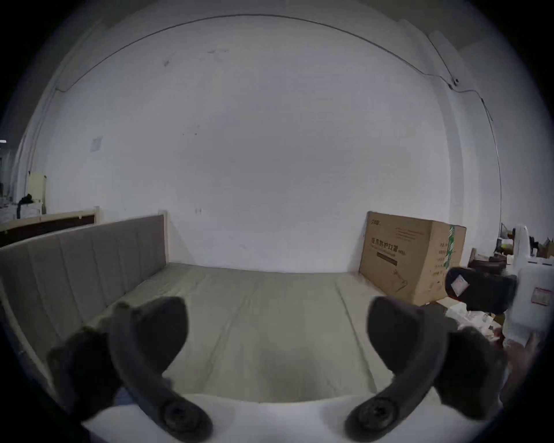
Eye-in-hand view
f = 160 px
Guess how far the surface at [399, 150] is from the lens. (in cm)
Somewhere near 111.1 cm.
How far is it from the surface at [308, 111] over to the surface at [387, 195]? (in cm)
The distance is about 91.8 cm.
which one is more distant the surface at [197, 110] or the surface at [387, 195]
That's the surface at [387, 195].
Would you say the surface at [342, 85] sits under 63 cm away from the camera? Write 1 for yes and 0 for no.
0
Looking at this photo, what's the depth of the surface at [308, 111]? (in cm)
Roughly 103.0 cm.
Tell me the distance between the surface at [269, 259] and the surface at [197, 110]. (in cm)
The distance is about 124.9 cm.
